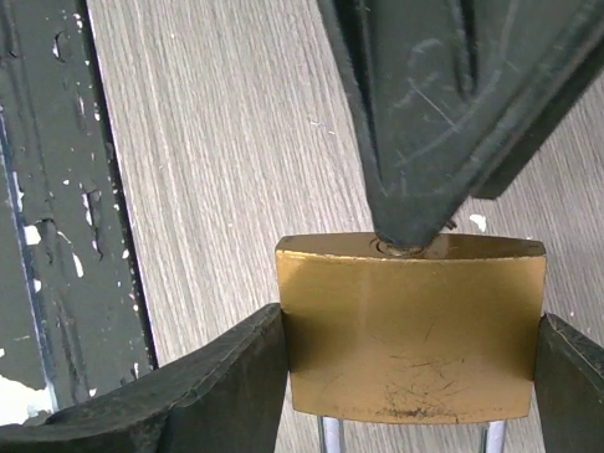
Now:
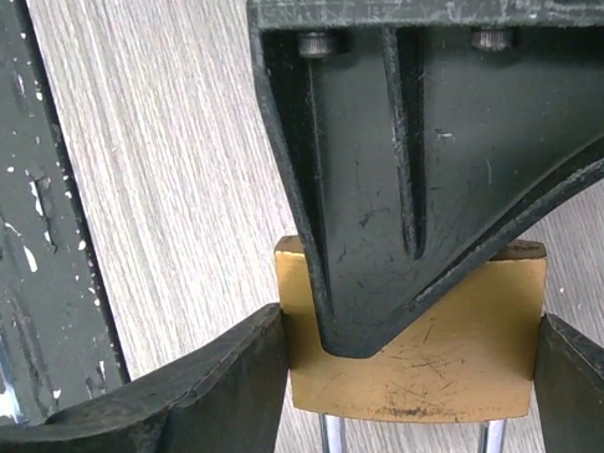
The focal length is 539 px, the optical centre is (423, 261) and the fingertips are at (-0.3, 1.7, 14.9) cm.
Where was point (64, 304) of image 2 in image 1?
[105, 308]
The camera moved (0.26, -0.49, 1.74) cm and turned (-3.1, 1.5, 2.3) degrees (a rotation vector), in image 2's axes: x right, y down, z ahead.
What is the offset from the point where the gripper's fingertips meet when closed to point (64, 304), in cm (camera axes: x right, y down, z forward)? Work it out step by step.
Match in image 1: (105, 308)
Lens distortion: small
Corrected for the turn = (105, 308) rotated by (3.1, -1.5, -2.3) degrees = (89, 292)
Parallax in x = 89 - 64 = 25 px
Pixels from centre = 89 - 423 = -334 px
Depth = (focal length × move right - pixels from centre × move ahead) / parallax = (539 × 0.26 - (-334) × 1.74) / 25 = (140.14 - (-581.16)) / 25 = 721.3 / 25 = 28.9 cm
Right of the camera ≈ -19.5 cm
Down from the camera ≈ 2.4 cm
From the fingertips = (right, down, depth) - fingertips = (-19.5, 2.4, 28.9) - (-0.3, 1.7, 14.9) = (-19.2, 0.7, 14.0) cm
If I closed now, would that point be between the fingertips? no
